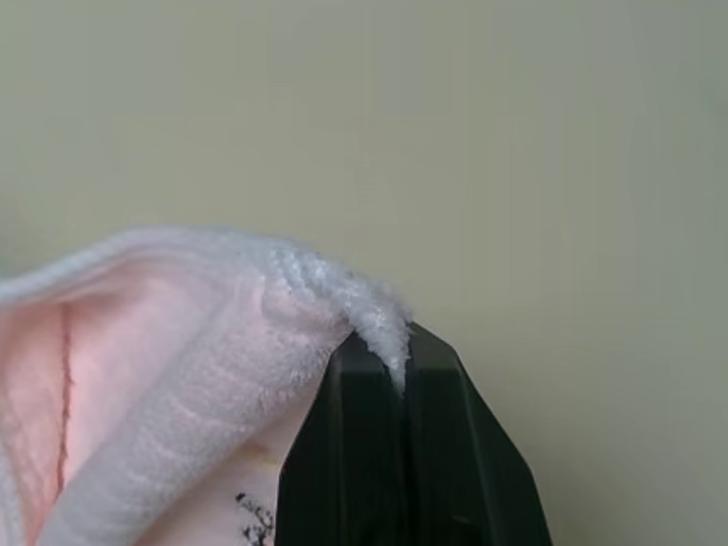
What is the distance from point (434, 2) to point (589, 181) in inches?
4.54

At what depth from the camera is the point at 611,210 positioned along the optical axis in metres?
0.330

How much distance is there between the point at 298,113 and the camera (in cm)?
32.2

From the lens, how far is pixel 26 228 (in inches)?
11.59

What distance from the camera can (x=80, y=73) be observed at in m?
0.314

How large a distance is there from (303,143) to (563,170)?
12.6cm

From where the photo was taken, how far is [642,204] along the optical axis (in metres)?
0.332

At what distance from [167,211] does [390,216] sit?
10.3cm

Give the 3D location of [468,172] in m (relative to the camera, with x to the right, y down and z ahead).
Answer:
(0.050, -0.048, 0.325)

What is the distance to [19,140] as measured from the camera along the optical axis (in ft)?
0.995

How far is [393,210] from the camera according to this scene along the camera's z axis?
0.317 metres

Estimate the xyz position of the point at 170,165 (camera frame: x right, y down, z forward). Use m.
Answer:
(-0.090, -0.050, 0.309)

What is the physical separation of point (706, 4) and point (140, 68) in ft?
0.932

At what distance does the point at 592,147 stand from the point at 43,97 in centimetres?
26.3

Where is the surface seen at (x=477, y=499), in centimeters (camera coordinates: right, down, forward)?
(1.4, 2.9, 8.4)

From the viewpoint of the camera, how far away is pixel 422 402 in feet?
0.326

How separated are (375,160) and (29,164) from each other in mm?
159

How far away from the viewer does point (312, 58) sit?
0.327 metres
